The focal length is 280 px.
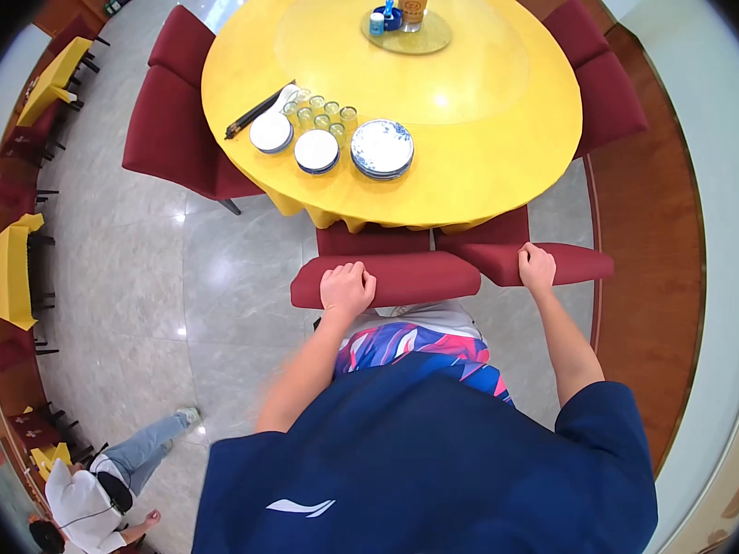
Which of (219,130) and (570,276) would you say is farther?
(219,130)

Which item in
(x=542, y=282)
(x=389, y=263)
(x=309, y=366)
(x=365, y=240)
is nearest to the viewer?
(x=309, y=366)

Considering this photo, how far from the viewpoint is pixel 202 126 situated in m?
0.813

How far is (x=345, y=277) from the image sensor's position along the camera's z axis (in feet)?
1.784

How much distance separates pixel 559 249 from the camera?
587 millimetres

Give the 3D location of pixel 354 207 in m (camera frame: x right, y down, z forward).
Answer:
(-0.042, -0.189, 0.758)

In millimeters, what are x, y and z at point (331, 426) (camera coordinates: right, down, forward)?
(-41, 160, 271)

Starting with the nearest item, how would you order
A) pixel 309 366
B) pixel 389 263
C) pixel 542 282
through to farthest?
pixel 309 366 → pixel 542 282 → pixel 389 263

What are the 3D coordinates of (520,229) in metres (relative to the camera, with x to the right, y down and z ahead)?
(0.617, -0.200, 1.036)

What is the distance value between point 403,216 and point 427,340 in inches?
14.49

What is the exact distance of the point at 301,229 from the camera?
4.933 ft

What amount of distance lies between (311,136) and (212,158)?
21.98 inches

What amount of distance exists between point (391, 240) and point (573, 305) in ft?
4.405

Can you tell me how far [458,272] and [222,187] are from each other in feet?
3.337

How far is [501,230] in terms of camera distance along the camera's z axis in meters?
1.029

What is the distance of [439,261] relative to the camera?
647 millimetres

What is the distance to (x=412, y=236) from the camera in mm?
1045

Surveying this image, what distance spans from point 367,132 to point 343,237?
43.7 cm

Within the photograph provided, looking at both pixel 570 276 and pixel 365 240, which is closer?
pixel 570 276

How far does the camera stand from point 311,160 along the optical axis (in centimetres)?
67.8

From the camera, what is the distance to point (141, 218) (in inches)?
56.82

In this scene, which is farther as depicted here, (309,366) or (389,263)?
(389,263)

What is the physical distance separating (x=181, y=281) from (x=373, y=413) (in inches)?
66.16
